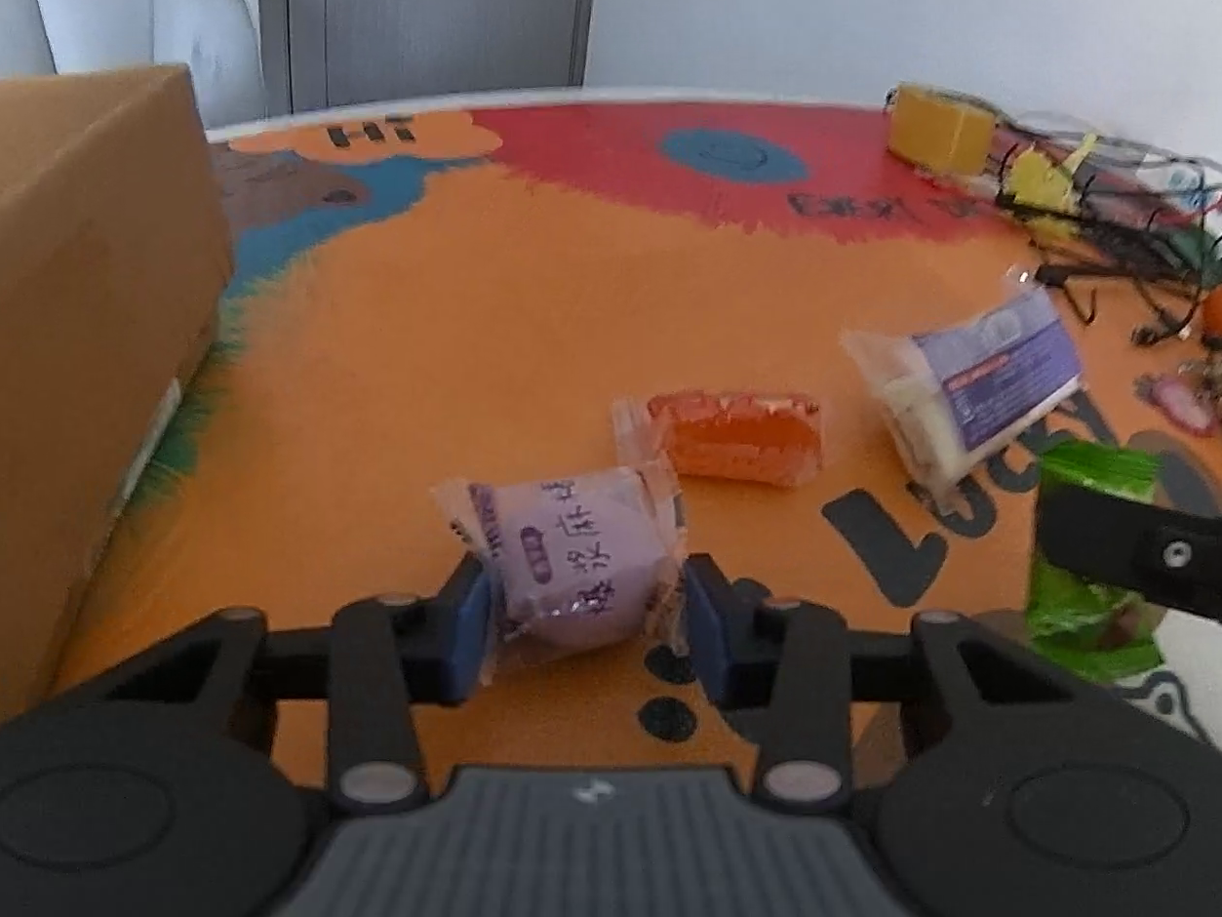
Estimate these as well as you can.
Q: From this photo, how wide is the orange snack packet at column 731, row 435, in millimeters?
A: roughly 24 millimeters
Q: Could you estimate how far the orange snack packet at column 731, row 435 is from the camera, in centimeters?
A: Estimated at 20.2 centimeters.
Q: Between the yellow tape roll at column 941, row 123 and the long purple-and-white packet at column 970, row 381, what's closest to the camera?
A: The long purple-and-white packet is nearer the lens.
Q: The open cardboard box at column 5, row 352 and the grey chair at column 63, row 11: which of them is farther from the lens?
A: The grey chair sits farther back.
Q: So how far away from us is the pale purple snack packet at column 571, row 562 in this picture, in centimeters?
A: The camera is 14.0 centimeters from the pale purple snack packet at column 571, row 562.
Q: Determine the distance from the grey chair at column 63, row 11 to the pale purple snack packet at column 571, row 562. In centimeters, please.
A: The distance is about 87.4 centimeters.
